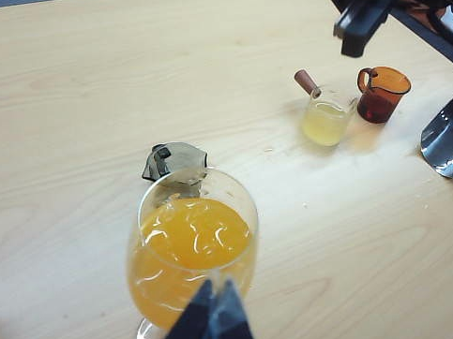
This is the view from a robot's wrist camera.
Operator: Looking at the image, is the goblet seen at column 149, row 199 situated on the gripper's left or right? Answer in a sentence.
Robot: In the photo, the goblet seen at column 149, row 199 is found to the left of the gripper.
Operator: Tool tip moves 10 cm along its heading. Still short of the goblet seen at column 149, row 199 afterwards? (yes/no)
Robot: yes
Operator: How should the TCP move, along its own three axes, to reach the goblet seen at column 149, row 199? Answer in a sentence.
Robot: The hand-frame displacement from the fingertips to the goblet seen at column 149, row 199 is 5.8 cm left, 8.5 cm down and 14.1 cm forward.
